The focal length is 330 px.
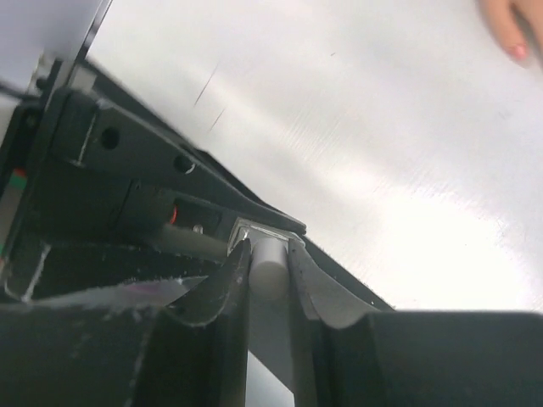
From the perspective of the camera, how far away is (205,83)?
17.20 inches

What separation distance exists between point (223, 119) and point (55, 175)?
1.109 ft

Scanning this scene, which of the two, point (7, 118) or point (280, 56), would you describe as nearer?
point (7, 118)

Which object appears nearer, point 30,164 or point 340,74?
point 30,164

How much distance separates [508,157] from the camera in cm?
32.9

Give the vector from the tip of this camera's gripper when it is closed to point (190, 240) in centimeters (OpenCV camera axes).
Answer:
(-3.8, -0.2, 0.9)

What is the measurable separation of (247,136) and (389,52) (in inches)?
7.47

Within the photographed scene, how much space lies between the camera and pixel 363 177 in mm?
377

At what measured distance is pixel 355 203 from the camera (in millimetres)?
381

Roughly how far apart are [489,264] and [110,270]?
0.359 m

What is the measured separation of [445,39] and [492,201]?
0.575ft

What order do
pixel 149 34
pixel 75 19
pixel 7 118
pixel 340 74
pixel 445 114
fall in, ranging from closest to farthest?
1. pixel 7 118
2. pixel 445 114
3. pixel 340 74
4. pixel 149 34
5. pixel 75 19

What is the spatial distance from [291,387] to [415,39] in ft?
1.405

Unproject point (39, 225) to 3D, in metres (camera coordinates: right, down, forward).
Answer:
(-0.077, 0.006, 0.109)

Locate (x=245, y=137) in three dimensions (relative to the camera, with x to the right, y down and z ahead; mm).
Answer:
(-34, -89, 421)

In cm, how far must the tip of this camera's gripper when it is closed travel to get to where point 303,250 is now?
2.6

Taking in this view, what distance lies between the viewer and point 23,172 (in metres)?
0.105

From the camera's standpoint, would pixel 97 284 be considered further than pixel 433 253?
No

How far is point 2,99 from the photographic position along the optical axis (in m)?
0.100

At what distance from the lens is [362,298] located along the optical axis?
15.08 inches

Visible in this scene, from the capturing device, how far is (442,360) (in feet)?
0.104

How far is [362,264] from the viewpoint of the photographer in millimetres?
381

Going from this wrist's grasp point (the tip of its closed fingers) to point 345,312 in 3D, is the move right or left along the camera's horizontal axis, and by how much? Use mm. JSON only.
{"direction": "right", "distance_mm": 17}

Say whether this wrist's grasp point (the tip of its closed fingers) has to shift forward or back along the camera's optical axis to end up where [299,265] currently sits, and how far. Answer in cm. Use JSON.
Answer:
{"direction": "back", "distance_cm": 4.1}

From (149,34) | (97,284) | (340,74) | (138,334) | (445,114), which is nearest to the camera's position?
(138,334)

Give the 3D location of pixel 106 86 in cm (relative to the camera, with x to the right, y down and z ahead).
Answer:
(-24.9, -18.3, 49.2)

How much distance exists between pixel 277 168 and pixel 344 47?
15.8 centimetres
